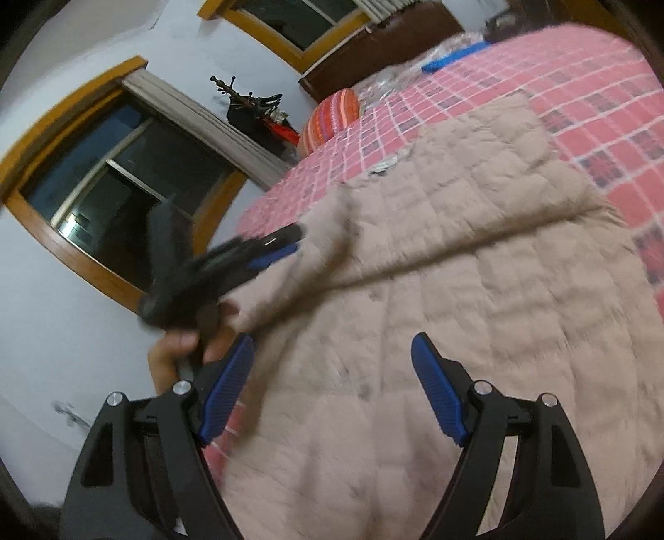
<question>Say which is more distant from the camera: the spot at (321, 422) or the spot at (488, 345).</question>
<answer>the spot at (321, 422)</answer>
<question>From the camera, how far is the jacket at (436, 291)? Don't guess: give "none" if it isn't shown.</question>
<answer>20.0 centimetres</answer>
